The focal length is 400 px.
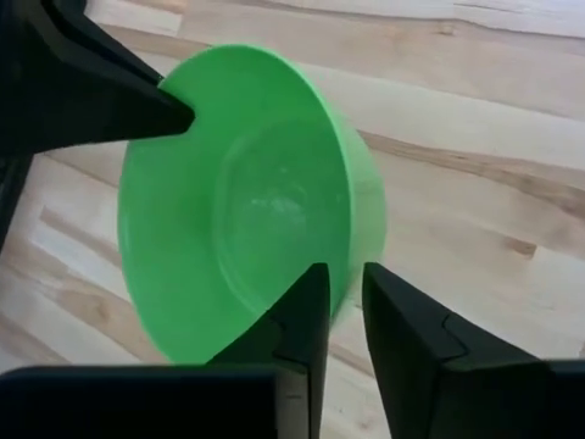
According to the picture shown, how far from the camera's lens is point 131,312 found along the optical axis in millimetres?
394

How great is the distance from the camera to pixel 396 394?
7.9 cm

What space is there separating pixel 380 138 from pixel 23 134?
23.8 cm

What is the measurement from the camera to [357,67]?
1.061 feet

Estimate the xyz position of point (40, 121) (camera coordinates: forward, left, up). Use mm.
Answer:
(136, 83, 33)

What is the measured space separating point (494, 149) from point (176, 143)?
217 millimetres

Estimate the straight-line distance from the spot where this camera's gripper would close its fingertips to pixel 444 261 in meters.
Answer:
0.195

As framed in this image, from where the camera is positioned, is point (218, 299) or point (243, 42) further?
point (243, 42)

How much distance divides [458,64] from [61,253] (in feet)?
1.415

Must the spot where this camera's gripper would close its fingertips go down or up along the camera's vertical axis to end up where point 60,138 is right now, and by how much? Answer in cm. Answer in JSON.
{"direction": "up", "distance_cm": 4.6}

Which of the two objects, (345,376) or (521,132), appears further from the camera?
(345,376)

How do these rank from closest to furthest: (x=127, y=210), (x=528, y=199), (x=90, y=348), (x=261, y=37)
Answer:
(x=127, y=210) < (x=528, y=199) < (x=261, y=37) < (x=90, y=348)

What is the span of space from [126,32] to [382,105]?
30.3 cm

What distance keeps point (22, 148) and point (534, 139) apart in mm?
288

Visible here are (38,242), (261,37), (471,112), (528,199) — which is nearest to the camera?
(528,199)

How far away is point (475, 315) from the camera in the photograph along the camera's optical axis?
0.878 feet

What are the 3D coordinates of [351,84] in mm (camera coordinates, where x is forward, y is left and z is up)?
(324, -49, 111)

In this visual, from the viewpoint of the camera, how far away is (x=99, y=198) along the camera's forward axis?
16.84 inches

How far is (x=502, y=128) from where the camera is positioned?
27.3 cm

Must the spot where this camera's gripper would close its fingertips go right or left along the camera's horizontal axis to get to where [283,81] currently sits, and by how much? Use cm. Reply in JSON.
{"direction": "left", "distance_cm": 2.0}

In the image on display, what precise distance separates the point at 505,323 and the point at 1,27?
293mm

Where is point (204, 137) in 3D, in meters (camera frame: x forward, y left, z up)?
(0.181, 0.039, 0.037)

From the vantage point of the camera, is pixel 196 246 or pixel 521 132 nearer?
pixel 196 246

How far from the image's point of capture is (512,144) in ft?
0.882

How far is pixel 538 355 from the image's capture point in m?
0.249

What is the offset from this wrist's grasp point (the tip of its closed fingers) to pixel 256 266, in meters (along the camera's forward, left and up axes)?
(0.077, 0.033, -0.004)

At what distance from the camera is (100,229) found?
42.2 centimetres
